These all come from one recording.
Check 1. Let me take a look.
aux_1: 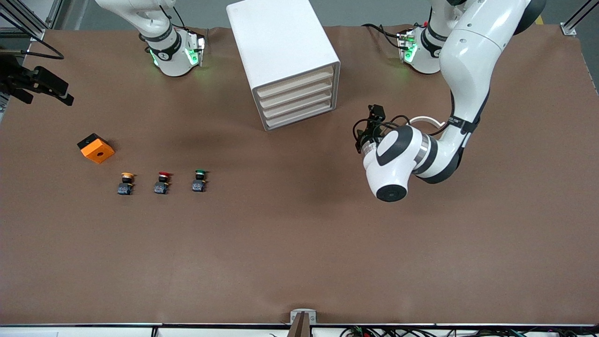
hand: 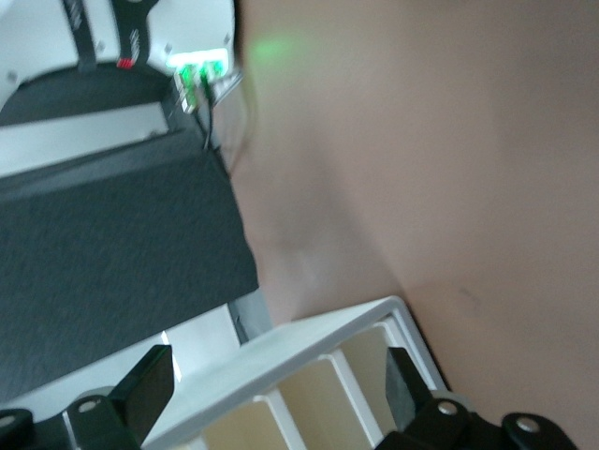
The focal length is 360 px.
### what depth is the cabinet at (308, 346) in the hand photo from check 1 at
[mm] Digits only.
311

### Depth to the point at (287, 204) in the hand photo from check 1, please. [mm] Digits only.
525

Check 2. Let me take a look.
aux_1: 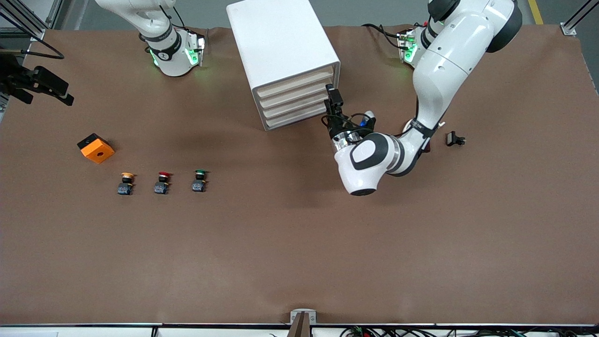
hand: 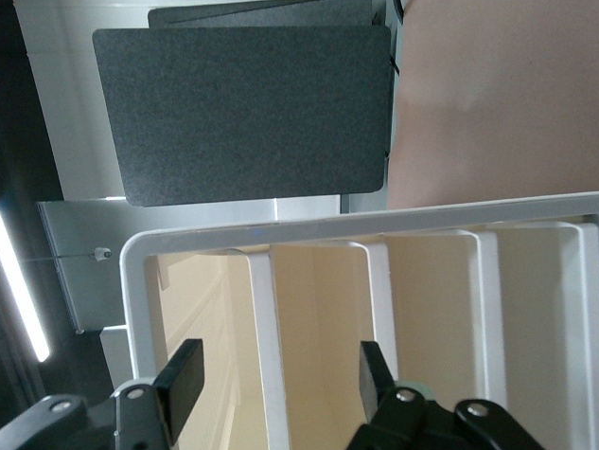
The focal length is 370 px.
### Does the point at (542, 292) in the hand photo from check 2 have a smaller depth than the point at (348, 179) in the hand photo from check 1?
Yes

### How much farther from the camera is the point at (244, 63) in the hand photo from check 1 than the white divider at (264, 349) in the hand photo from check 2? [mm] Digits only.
292

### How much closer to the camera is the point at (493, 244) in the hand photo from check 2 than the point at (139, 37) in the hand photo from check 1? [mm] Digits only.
214

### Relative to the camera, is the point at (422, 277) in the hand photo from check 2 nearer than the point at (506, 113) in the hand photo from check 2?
Yes

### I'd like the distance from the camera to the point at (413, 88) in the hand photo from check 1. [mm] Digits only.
273

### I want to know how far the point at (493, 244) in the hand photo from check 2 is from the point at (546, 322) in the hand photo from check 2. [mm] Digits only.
84

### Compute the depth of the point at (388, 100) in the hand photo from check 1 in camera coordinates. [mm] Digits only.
298

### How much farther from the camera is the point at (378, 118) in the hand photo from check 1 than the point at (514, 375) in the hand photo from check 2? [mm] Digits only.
82

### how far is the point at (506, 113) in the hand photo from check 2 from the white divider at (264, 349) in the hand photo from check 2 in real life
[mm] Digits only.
294

